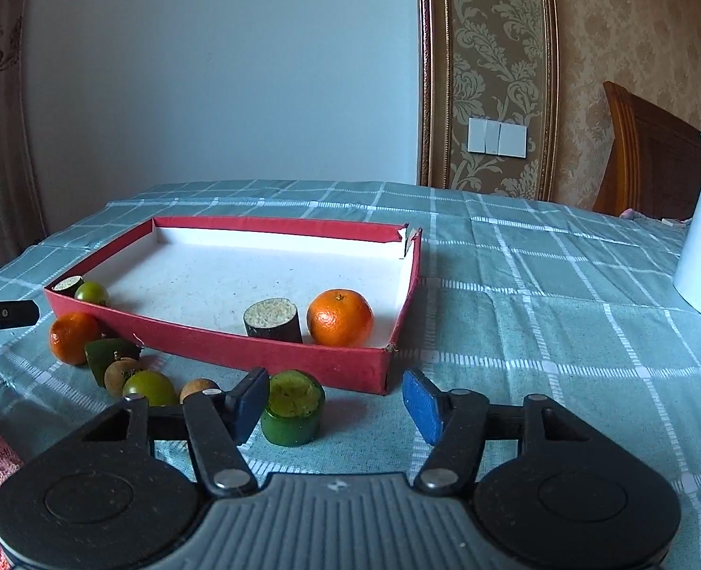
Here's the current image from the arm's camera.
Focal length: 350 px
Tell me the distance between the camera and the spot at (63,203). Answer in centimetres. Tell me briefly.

About 85.9 centimeters.

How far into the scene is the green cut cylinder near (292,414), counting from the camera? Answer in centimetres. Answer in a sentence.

It's 15.5 centimeters away.

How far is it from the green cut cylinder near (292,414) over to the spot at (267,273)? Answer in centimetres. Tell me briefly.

Approximately 19.3 centimeters.

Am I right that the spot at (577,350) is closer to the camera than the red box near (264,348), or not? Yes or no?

No.

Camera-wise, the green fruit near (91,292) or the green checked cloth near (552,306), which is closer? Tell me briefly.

Should be the green fruit.

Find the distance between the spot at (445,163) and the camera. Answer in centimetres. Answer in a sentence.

Its depth is about 82.6 centimeters.

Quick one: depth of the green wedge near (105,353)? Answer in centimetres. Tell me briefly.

Depth: 18.8 centimeters.

